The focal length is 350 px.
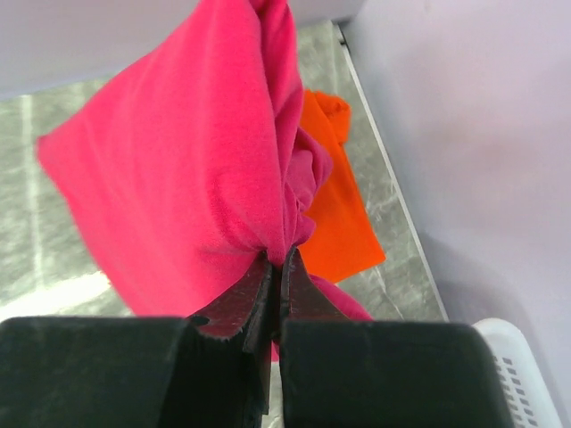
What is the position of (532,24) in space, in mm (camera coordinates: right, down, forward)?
(163, -128, 237)

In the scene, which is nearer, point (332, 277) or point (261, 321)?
point (261, 321)

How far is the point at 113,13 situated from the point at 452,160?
1.072 ft

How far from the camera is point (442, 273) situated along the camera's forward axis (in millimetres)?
443

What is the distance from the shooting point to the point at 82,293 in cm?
32.1

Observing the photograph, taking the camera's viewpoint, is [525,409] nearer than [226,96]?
No

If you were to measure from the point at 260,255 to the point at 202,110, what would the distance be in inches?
2.49

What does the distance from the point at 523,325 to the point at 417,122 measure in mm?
235

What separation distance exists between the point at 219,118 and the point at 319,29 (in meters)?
0.316

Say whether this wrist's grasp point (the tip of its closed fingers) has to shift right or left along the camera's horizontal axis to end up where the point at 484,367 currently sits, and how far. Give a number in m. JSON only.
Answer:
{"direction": "right", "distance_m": 0.023}

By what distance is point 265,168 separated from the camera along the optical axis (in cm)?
13.5

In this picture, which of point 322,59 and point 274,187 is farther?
point 322,59

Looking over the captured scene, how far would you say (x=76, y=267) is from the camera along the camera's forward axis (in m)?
0.321

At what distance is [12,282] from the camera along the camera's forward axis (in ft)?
1.011

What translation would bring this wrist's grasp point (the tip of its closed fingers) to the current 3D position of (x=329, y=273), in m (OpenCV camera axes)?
(0.043, 0.043, 0.207)

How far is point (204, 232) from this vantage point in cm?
14.6

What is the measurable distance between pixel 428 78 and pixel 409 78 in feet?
0.098

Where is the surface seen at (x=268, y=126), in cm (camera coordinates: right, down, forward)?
(-1.0, -3.4, 13.8)

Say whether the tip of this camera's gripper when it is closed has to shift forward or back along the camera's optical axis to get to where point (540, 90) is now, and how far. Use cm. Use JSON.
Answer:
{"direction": "forward", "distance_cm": 9.9}

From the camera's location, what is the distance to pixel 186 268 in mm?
161

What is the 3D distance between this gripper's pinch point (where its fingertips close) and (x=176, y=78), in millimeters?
89

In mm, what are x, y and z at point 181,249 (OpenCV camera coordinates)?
(-51, 17, 159)

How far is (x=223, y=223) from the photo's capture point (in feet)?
0.462

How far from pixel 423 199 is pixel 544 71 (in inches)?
7.92

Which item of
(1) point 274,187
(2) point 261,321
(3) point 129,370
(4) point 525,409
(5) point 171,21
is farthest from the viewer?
(4) point 525,409

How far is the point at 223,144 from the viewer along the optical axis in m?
0.136

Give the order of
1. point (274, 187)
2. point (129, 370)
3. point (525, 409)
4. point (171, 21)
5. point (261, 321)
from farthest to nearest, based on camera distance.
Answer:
point (525, 409) > point (171, 21) > point (274, 187) > point (261, 321) > point (129, 370)
